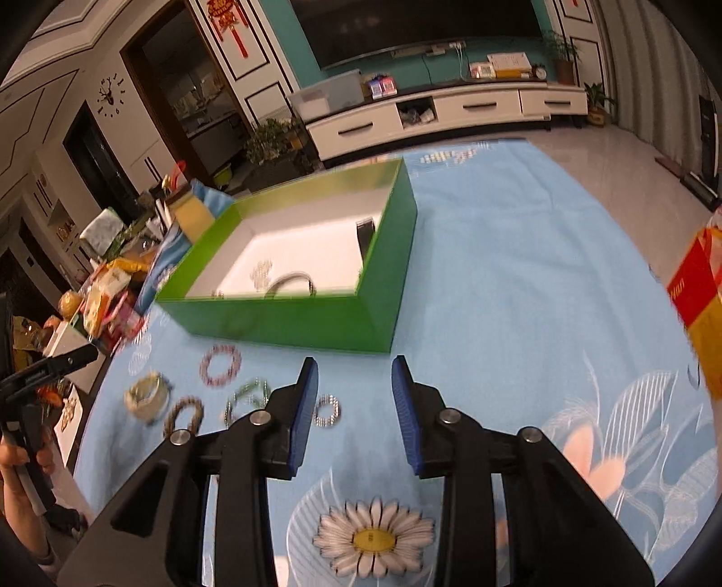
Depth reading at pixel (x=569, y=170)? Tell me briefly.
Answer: Roughly 104.9 centimetres.
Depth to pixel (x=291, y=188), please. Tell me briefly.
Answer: Depth: 34.9 centimetres.
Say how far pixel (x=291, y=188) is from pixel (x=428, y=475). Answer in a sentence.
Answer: I get 36.0 centimetres.
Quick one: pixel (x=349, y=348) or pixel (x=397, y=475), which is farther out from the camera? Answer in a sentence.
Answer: That would be pixel (x=349, y=348).
